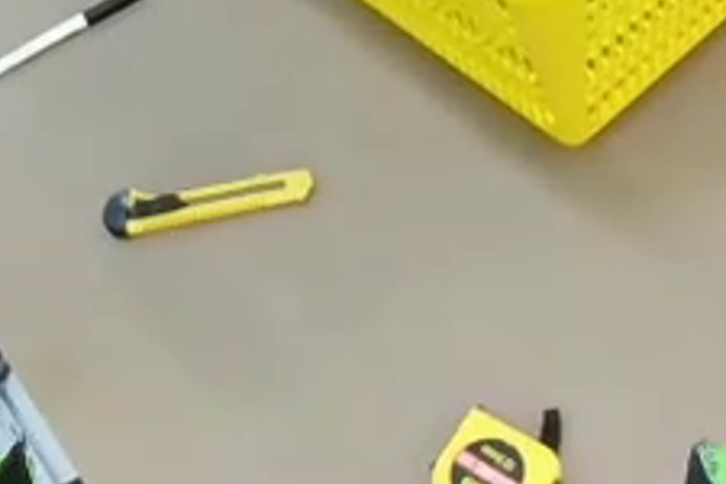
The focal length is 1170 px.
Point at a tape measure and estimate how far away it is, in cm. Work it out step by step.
Position in the image: (495, 469)
Opposite edges: (433, 474), (559, 474)
Apparent size = 559 - 433 = 126 px
Physical size ≈ 6.4 cm
Depth = focal length × physical size / apparent size = 1170 × 6.4 / 126 = 59.4 cm
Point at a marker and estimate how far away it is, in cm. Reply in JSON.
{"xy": [108, 8], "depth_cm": 91.6}
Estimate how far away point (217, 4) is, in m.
0.892
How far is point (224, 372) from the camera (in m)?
0.681
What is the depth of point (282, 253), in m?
0.727
